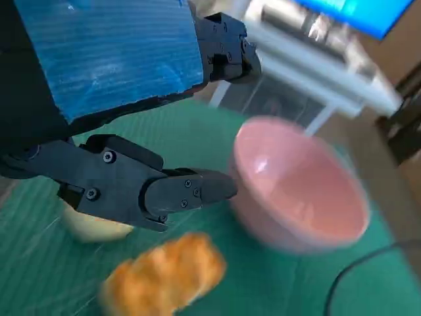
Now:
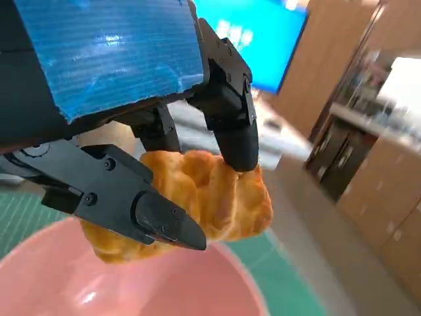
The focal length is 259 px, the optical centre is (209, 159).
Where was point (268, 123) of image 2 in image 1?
[360, 69]
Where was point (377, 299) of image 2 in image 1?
[409, 257]
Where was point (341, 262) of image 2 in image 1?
[385, 219]
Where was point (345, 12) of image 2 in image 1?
out of view
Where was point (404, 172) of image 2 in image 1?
out of view
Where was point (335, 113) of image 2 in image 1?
out of view
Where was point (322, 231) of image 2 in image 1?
[374, 188]
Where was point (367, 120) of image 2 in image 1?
out of view
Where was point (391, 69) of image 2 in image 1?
out of view
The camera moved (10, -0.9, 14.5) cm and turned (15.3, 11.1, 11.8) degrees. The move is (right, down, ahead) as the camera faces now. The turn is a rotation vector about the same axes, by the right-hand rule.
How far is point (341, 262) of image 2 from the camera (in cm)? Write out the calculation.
Same point in image 1: (385, 219)
Lens distortion: small
With the camera's turn undone = (385, 219) rotated by (-15.3, -11.1, -11.8) degrees = (345, 254)
Disparity in y = 254 − 262 = -8 px, too small to triangulate
Depth ≈ 173.9 cm
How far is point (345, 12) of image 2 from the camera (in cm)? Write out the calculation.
Same point in image 1: out of view, so can't triangulate
Depth ≈ 289.5 cm
